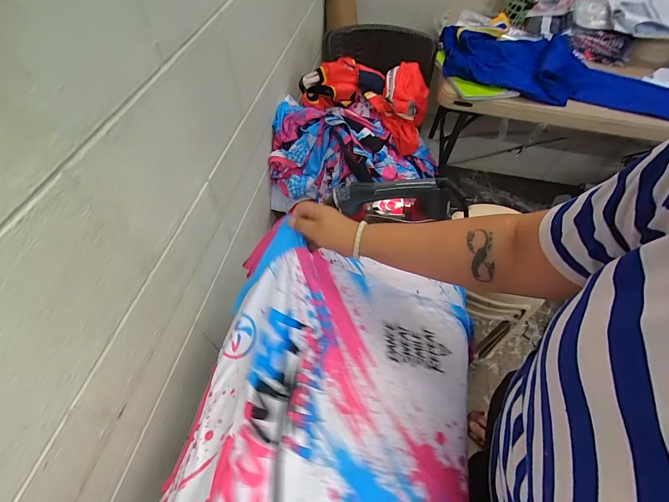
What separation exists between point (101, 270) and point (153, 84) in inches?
9.82

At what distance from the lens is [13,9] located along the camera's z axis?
0.878 ft

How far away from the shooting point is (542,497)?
21.5 centimetres

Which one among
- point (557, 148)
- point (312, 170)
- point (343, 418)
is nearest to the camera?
point (343, 418)

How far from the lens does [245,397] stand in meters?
0.416

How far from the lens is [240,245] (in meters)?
0.839

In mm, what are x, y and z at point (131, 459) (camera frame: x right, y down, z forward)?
(-341, 350, 544)

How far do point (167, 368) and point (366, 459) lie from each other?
41.1cm

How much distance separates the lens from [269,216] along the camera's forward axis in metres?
1.025

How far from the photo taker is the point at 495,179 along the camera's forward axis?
175.8 centimetres

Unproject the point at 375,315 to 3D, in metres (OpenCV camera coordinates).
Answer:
(0.065, 0.100, 0.508)

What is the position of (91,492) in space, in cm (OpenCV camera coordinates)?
(-34.2, 34.0, 45.7)

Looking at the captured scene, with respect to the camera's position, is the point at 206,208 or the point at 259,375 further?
the point at 206,208

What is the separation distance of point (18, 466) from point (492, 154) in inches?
75.14

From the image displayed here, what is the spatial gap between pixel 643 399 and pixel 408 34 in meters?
1.049

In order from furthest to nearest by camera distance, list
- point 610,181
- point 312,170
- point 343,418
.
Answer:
point 312,170 > point 343,418 > point 610,181

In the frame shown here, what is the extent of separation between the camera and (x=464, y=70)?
3.070 feet

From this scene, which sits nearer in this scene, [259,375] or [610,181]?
[610,181]

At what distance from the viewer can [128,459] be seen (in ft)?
1.755

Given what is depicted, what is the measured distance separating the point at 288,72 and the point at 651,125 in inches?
47.35

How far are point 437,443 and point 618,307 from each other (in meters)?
0.310

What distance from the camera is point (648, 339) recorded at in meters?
0.180

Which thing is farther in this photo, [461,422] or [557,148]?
[557,148]
